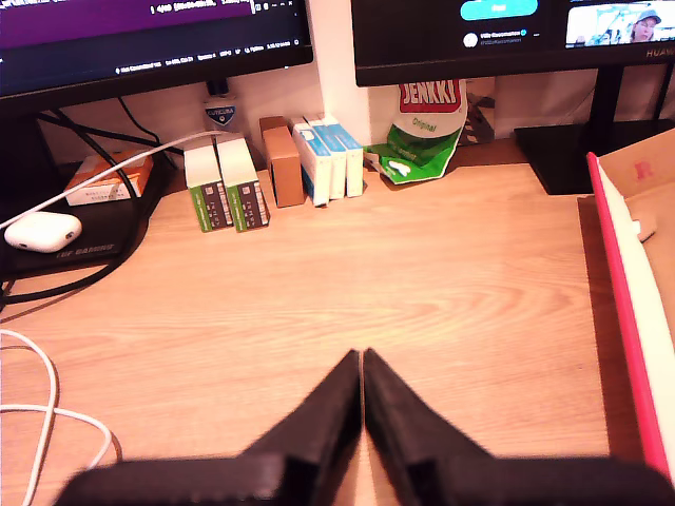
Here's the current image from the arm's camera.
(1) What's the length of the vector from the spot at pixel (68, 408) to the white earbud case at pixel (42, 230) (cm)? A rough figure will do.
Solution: 21cm
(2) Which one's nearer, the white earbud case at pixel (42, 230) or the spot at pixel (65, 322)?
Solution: The spot at pixel (65, 322)
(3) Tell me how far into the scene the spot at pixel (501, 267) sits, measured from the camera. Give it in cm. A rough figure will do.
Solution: 37cm
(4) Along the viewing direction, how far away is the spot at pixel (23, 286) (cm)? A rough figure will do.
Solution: 40cm
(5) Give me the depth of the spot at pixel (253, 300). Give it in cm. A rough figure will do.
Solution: 36cm
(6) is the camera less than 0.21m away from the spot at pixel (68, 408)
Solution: No
